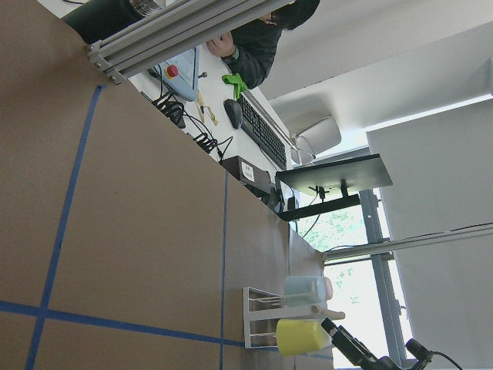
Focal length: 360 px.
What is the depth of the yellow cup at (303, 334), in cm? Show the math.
Physical size ≈ 6.6 cm
Endpoints: (303, 320), (303, 353)
Size in the image = 353 - 320 = 33 px
Distance = focal length · physical size / size in the image = 360 · 6.6 / 33 = 72.0 cm
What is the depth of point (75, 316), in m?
0.44
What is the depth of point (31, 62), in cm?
47.1
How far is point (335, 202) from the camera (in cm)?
129.4
